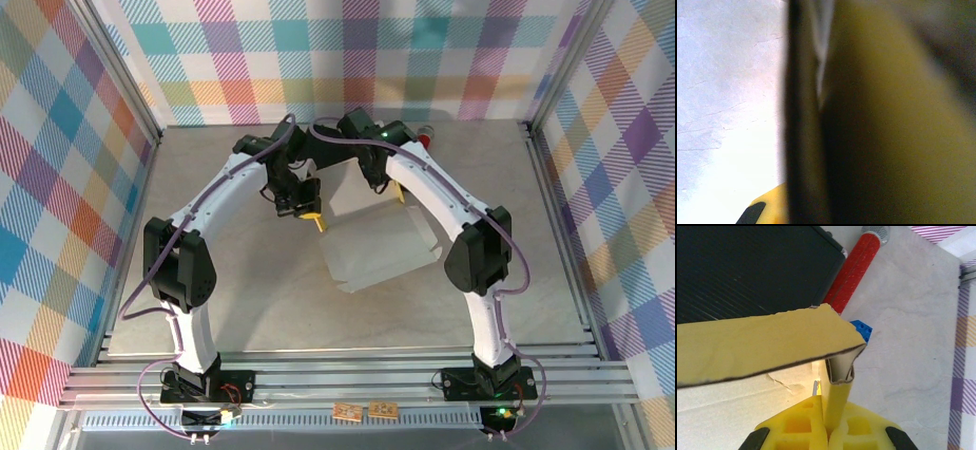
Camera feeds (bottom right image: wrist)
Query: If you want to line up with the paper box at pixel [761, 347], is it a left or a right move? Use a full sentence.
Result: The side of the gripper that the paper box at pixel [761, 347] is on is the left.
